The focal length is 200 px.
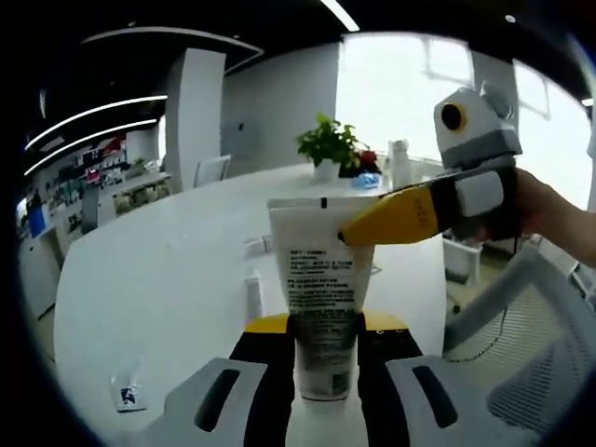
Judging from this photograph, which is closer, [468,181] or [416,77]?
[468,181]

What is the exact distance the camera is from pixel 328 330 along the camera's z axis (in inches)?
3.69

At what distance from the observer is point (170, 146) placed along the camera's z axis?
1.952 meters

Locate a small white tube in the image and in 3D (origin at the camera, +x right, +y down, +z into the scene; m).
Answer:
[252, 294], at (-0.089, 0.089, 0.251)

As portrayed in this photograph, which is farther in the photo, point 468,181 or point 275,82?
point 275,82

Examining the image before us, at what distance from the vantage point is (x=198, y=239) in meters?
0.432

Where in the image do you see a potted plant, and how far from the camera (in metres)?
(331, 144), 0.951 metres

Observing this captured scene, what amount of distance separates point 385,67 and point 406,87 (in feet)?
1.199

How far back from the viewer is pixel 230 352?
188 mm

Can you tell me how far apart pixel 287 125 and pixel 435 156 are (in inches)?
77.53

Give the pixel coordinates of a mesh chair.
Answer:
(521,345)

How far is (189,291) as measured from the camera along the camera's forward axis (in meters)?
0.273

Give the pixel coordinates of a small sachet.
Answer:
(126, 394)

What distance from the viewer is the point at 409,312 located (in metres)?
0.255

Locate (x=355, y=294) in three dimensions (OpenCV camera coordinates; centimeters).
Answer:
(1.8, 3.1, 9.0)

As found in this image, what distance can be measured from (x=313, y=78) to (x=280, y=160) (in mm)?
1281

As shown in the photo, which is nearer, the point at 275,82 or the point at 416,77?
the point at 416,77

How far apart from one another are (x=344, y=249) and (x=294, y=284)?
0.027 m

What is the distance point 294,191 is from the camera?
85.1 centimetres

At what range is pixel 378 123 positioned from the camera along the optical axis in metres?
2.033

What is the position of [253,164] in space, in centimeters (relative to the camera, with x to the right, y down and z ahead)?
(-102.1, -104.2, 292.5)
